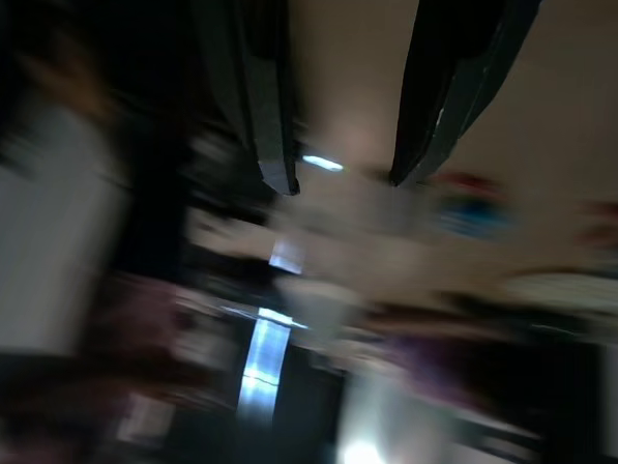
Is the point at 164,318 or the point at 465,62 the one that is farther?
the point at 164,318

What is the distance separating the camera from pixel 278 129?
0.079 meters

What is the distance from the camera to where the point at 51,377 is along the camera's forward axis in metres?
0.841

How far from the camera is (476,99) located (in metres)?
0.072

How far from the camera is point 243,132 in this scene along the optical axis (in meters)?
0.080

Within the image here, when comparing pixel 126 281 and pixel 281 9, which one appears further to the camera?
pixel 126 281

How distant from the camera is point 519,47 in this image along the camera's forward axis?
6.7 cm

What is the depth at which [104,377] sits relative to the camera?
2.799 feet

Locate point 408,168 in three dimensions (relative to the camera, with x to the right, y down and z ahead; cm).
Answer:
(2.2, -1.4, 9.3)

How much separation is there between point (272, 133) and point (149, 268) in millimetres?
909

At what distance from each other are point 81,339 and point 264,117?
93.7cm

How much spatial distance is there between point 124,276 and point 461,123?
92.4cm

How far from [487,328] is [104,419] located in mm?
868

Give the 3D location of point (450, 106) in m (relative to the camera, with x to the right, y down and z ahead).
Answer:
(0.025, -0.022, 0.073)

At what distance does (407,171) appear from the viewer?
0.094 m

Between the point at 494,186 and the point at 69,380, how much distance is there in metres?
0.884

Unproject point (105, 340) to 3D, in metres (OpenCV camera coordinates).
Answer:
(-0.433, 0.229, 0.864)

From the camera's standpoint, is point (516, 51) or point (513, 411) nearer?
point (516, 51)

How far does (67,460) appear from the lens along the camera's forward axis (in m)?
0.849

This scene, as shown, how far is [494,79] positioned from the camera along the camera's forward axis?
0.226 ft

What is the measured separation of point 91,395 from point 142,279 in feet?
0.853
